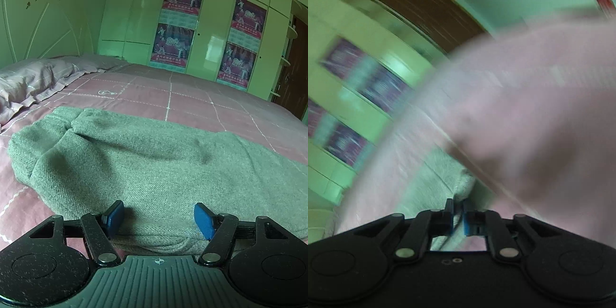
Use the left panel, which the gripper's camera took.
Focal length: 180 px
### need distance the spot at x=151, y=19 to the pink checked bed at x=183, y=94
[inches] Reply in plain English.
A string stretched from the spot at x=151, y=19 to the pink checked bed at x=183, y=94 would measure 60.2 inches.

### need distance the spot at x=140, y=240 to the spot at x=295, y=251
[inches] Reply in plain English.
A string stretched from the spot at x=140, y=240 to the spot at x=295, y=251 would measure 4.3 inches.

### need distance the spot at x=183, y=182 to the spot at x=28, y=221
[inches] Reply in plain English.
A string stretched from the spot at x=183, y=182 to the spot at x=28, y=221 would measure 6.7 inches.

